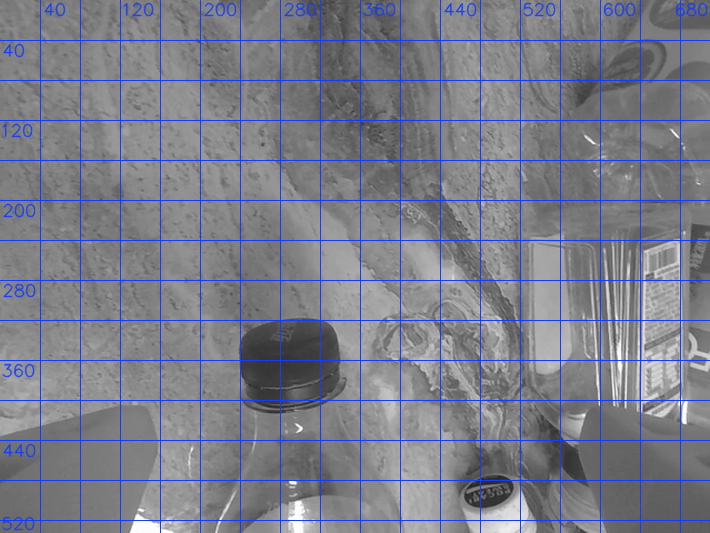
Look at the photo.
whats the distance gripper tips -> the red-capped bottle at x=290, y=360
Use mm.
Around 36 millimeters.

